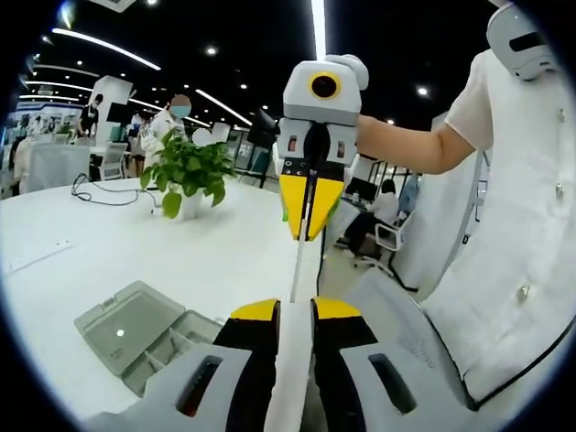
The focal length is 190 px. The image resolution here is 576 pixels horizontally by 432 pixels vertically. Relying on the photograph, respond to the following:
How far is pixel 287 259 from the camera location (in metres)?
0.576

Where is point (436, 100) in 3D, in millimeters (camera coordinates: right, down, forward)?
(2369, -1865, 1978)

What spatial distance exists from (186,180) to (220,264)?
0.309m

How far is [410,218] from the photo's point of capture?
213.3 centimetres

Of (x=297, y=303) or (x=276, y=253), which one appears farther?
(x=276, y=253)

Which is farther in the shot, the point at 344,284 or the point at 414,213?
the point at 414,213

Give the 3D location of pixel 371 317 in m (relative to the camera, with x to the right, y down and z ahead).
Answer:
(0.123, 0.152, 0.241)

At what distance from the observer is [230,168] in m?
0.651

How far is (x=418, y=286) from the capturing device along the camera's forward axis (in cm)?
173.5

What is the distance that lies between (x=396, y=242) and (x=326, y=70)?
2376 millimetres

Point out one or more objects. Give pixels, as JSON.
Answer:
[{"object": "divider", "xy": [299, 254]}]

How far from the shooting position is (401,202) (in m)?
2.417

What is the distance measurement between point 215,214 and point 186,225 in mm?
201

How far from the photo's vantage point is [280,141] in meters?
0.167

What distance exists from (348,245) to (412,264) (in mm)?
1065

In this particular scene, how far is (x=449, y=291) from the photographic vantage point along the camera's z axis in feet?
0.498

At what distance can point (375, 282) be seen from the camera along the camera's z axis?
288 millimetres

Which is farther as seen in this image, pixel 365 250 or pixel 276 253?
pixel 365 250
